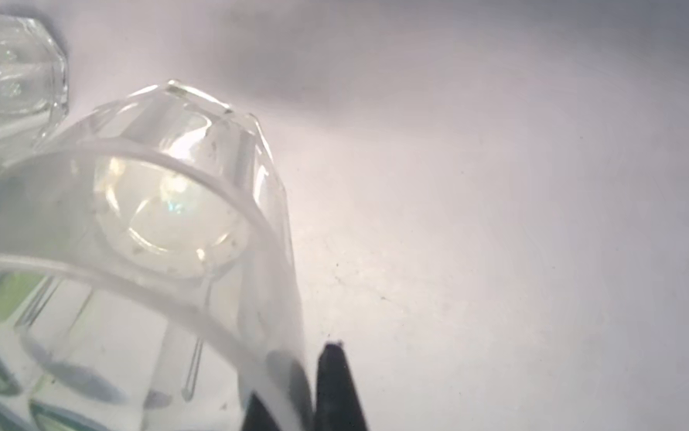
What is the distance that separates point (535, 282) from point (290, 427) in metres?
0.171

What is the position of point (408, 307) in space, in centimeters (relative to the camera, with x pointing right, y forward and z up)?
(2.6, 24.1, -3.3)

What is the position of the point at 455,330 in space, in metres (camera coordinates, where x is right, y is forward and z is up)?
(0.044, 0.241, -0.041)

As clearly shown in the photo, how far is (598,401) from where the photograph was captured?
239 millimetres

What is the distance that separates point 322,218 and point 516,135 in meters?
0.086

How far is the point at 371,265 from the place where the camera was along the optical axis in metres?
0.239

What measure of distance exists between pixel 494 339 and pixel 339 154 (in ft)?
0.308

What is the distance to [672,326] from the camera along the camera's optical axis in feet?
0.736

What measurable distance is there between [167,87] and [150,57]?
0.052ft

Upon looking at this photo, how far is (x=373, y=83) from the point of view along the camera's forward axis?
21.4 cm

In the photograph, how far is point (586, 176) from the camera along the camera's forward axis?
21.2 cm

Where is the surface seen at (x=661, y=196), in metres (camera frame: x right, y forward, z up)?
(0.114, 0.210, 0.009)

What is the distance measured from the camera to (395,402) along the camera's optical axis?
256 mm

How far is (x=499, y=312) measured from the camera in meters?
0.235

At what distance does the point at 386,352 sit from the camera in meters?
0.250

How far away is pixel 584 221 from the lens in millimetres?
217

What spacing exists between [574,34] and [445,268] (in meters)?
0.100

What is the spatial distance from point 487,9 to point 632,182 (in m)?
0.080
